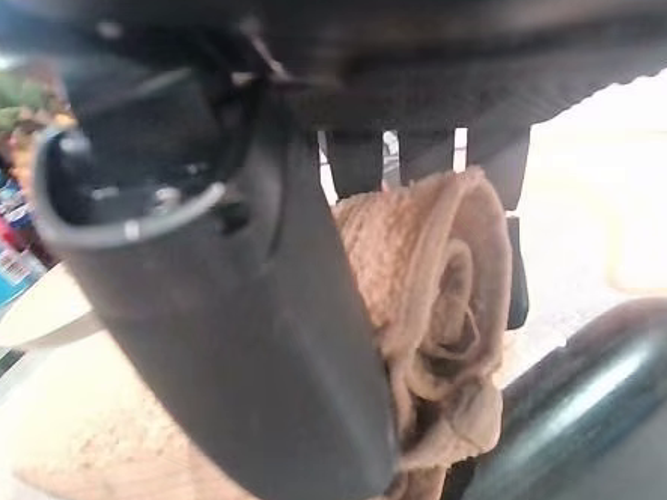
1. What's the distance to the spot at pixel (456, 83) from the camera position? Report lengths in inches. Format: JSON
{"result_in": 2.2}
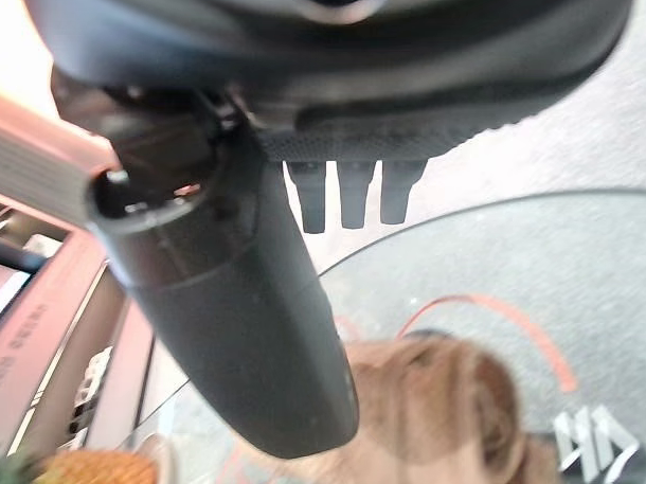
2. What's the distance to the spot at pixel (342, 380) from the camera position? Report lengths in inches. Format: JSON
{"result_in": 3.1}
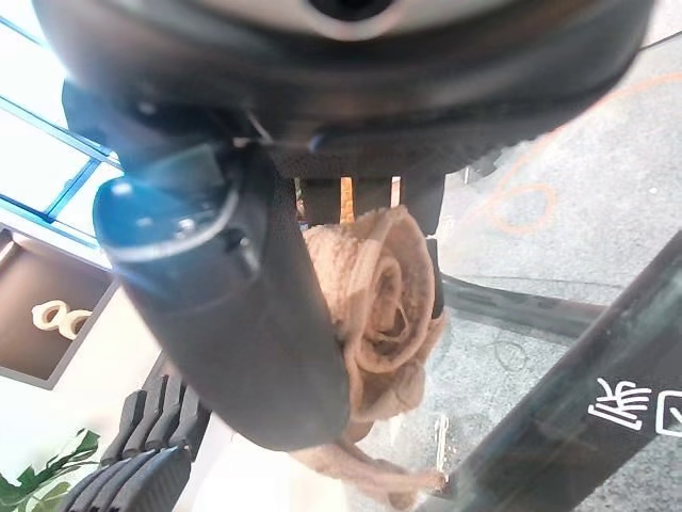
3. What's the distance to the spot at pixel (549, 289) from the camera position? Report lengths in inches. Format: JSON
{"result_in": 22.2}
